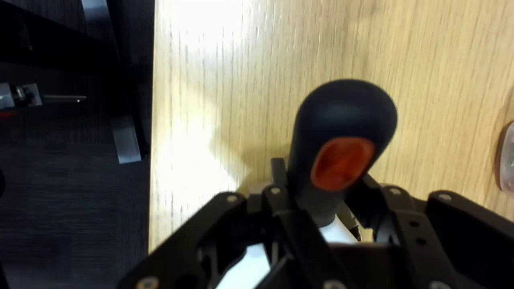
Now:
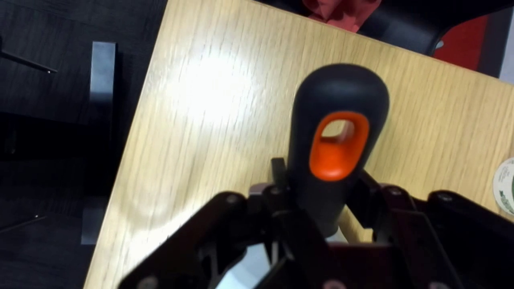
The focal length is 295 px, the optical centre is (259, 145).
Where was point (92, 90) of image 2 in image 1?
[85, 6]
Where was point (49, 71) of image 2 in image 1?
out of view
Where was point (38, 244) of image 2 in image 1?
[79, 173]
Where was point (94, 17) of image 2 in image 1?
out of view
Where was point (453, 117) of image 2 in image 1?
out of view
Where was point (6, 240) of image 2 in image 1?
[49, 175]
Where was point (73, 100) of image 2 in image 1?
[69, 23]
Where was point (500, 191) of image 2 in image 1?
out of view
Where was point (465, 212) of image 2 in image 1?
on the gripper
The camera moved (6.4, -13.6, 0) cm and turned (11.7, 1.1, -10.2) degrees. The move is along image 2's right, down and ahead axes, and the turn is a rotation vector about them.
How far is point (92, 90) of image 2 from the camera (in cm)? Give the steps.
Match in image 1: (85, 6)
Lens distortion: small
Without the rotation = (85, 6) rotated by (-11.7, -1.1, 10.2) degrees = (112, 46)
Shift in y = 46 - 90 = -44 px
Pixels from centre = 46 - 145 = -99 px
Depth = (focal length * move down - pixels from centre * move ahead) / shift = (295 * (-13.6) - (-99) * 0) / (-44) = (-4012 - 0) / (-44) = -4012 / (-44) = 91.2 cm
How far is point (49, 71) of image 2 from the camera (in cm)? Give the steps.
Match in image 1: out of view, so can't triangulate
Depth by eye ~ 94.4 cm
